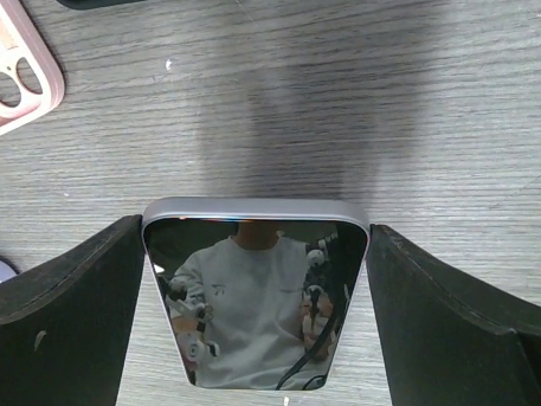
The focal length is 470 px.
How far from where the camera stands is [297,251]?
148 mm

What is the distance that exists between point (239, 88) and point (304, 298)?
8.1cm

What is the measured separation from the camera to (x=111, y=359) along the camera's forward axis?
0.12 m

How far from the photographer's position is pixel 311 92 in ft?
0.55

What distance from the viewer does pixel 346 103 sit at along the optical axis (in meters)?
0.17

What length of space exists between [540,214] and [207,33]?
13.8cm

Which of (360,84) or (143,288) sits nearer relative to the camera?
(360,84)

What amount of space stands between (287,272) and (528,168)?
93mm

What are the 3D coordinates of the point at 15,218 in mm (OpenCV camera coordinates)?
(-134, 8, 241)

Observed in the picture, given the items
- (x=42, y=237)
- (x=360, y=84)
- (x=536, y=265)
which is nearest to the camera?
(x=360, y=84)

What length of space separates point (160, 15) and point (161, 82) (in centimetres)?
2.5

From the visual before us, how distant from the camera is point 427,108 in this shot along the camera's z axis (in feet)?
0.52

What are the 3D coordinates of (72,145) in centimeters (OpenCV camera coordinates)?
(-8.9, -2.6, 20.6)

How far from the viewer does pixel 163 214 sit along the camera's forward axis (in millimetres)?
139

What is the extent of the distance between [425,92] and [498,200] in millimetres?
51

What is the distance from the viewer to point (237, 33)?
6.35 inches

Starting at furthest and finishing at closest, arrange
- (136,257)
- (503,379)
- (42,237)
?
(42,237), (136,257), (503,379)

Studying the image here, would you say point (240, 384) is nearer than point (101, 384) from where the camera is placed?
No

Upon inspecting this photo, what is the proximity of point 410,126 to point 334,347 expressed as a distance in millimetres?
91

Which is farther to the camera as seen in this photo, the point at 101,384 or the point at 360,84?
the point at 360,84

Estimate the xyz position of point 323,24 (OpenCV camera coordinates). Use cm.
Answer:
(1.8, -6.0, 15.3)

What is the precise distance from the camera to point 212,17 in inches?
6.31

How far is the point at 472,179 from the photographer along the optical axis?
17.0cm
